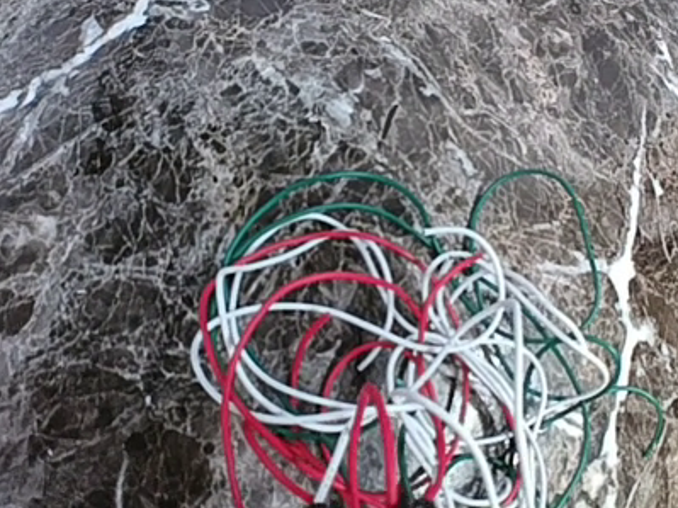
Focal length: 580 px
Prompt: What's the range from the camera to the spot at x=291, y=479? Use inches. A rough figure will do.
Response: about 6 in

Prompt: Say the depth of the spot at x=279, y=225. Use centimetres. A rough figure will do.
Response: about 18 cm

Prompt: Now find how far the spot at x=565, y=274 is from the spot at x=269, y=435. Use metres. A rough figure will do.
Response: about 0.13 m

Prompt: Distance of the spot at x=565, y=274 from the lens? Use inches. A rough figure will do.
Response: about 8 in

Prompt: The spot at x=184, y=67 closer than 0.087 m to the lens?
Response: no

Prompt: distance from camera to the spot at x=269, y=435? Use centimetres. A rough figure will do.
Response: about 15 cm

